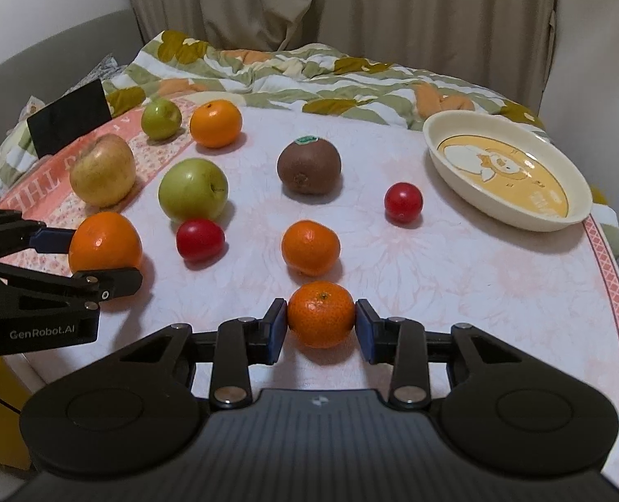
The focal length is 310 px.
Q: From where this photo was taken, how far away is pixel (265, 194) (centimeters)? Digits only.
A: 26.1
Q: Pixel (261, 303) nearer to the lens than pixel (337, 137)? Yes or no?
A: yes
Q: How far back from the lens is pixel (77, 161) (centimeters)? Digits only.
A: 22.0
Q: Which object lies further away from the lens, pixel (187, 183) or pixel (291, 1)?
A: pixel (291, 1)
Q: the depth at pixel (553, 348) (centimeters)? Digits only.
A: 15.4
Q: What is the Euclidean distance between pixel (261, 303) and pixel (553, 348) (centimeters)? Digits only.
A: 20.4
